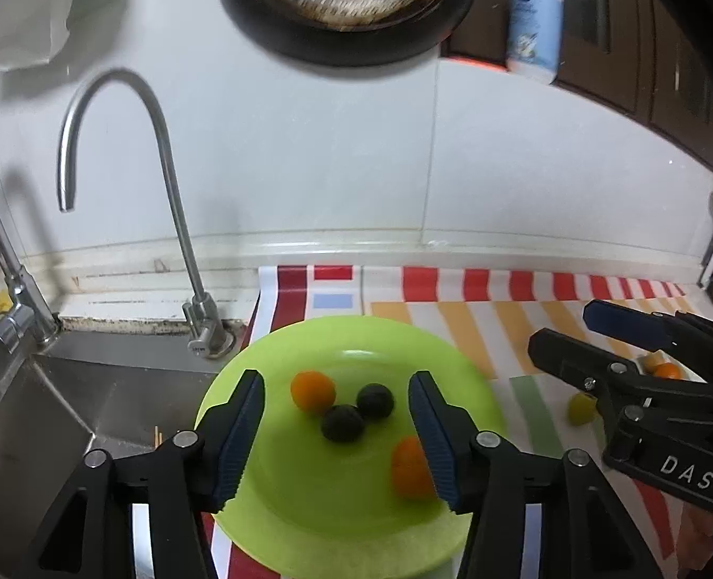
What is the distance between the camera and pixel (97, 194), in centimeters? Looks like 28.1 cm.
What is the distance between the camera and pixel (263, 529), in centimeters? Looks like 14.4 cm.
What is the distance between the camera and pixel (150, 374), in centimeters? Looks like 26.7 cm.
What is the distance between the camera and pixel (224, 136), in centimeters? Looks like 26.9 cm.
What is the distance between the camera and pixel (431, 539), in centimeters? Looks like 14.3 cm.
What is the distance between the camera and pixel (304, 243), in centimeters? Looks like 34.3 cm.
